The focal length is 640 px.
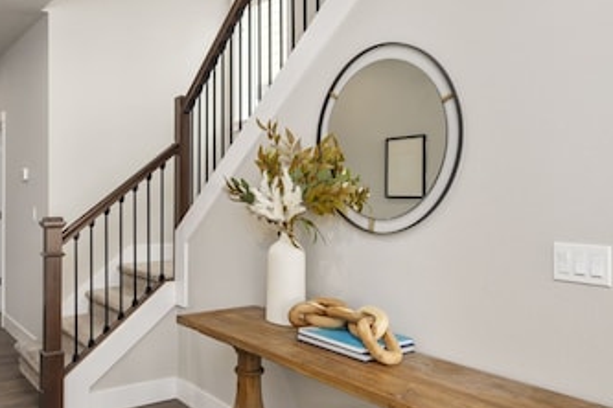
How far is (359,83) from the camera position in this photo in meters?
2.56

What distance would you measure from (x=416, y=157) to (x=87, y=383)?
2.61m

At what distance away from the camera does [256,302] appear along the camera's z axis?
325 cm

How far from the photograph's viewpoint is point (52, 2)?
15.5 feet

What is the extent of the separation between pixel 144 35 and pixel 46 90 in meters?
0.88

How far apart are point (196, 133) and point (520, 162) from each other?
9.94 ft

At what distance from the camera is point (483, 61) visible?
2.04m

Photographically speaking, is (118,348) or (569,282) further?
(118,348)

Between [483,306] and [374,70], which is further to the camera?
[374,70]

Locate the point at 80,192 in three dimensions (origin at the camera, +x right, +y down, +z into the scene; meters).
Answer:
(-1.70, -0.10, 4.96)

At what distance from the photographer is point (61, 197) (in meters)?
4.87

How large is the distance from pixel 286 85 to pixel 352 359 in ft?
4.51

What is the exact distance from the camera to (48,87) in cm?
479

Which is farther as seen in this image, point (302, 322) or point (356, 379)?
point (302, 322)

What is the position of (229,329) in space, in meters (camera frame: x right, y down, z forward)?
(-0.32, 0.53, 2.72)

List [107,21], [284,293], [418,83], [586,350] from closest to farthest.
[586,350] → [418,83] → [284,293] → [107,21]

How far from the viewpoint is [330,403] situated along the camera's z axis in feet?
9.10

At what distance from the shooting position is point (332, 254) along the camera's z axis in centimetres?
273

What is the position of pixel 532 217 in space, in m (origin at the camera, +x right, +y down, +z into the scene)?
(0.69, 0.04, 1.90)

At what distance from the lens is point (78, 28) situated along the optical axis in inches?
191

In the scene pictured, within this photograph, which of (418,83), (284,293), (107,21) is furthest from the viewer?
(107,21)

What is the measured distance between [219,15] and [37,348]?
3015 mm

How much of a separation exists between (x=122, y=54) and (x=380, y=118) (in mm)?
3247
